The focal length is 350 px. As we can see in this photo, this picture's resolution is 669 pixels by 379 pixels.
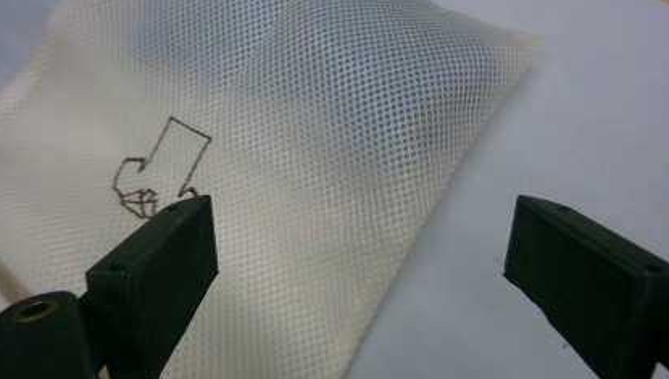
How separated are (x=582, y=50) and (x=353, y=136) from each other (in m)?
0.185

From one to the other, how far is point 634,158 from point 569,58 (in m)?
0.080

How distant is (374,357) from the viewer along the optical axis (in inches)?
6.90

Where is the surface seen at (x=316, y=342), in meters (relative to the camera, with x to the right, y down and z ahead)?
(-0.009, 0.077, 0.176)

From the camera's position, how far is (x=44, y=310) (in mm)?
61

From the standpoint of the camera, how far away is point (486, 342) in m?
0.177

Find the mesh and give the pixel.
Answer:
[313,157]

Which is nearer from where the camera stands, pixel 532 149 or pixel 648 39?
pixel 532 149

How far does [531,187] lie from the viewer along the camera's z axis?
0.208 metres

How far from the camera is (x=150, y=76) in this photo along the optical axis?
8.44 inches

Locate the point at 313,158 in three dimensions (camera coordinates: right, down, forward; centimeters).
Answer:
(-1.2, -1.7, 19.6)

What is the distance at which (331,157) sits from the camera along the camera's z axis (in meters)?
0.195

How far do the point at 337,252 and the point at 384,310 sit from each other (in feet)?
0.126

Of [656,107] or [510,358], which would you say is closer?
[510,358]

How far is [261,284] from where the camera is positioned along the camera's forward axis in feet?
0.610

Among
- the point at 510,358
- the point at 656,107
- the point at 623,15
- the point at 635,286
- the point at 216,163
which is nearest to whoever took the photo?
the point at 635,286

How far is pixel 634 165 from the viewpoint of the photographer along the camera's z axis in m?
0.212
